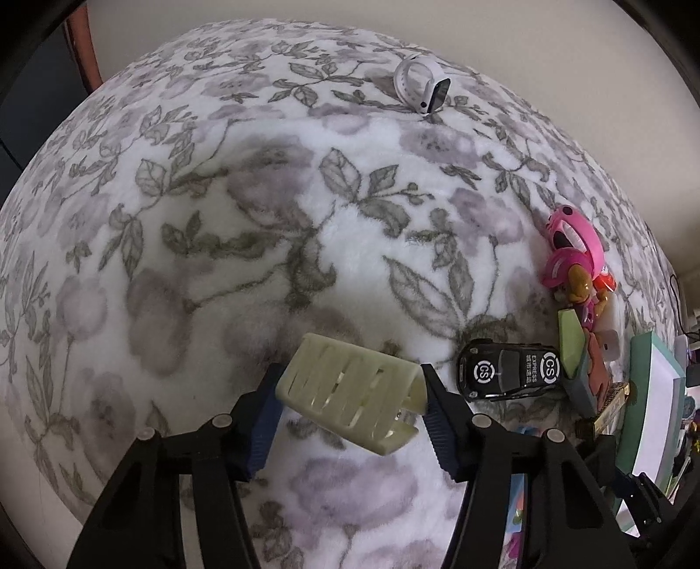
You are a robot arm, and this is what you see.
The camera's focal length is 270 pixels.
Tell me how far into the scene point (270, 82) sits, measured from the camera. around 19.2 centimetres
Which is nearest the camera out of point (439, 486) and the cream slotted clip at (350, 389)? the cream slotted clip at (350, 389)
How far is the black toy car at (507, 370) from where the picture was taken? around 11.8 centimetres
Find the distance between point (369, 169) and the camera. around 16.7 centimetres
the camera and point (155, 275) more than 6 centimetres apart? yes
